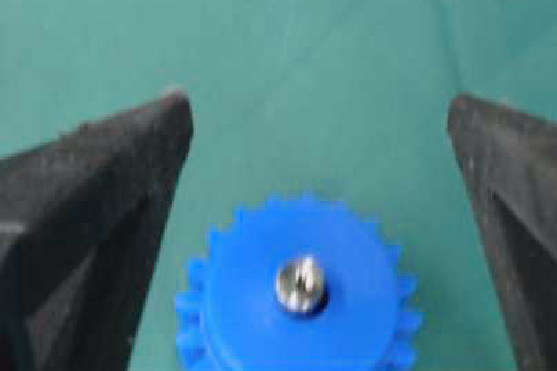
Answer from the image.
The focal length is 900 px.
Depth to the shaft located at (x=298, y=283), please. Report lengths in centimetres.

around 21.9 centimetres

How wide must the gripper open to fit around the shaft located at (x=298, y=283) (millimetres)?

around 12 millimetres

